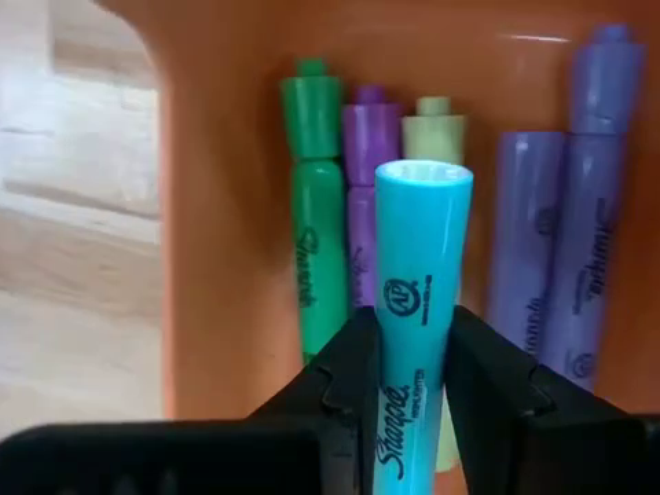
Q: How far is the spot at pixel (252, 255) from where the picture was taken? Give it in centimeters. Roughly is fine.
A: It's about 15 cm away.
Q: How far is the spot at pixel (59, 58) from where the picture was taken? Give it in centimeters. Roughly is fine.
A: It's about 17 cm away.
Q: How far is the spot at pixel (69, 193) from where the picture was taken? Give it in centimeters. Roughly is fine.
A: It's about 18 cm away.
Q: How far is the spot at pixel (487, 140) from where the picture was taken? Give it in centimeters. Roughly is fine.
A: It's about 13 cm away.
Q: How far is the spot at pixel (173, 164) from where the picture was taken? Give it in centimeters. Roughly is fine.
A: It's about 11 cm away.
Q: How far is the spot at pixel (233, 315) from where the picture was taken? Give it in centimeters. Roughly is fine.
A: It's about 14 cm away.
